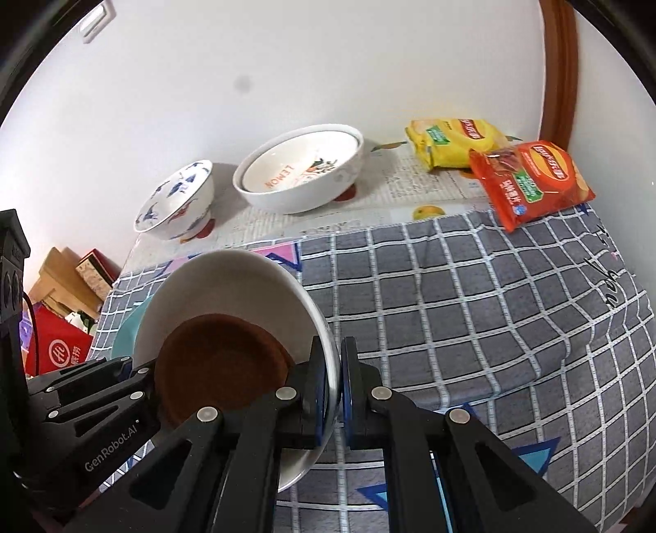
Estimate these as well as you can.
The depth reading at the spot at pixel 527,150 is 225 mm.
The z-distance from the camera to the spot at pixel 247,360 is 110 mm.
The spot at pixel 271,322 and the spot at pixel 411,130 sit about 369 mm from each other.
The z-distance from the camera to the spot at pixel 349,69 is 303 mm.
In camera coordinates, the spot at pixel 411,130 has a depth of 340 mm.
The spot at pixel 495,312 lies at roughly 203 mm from the camera.
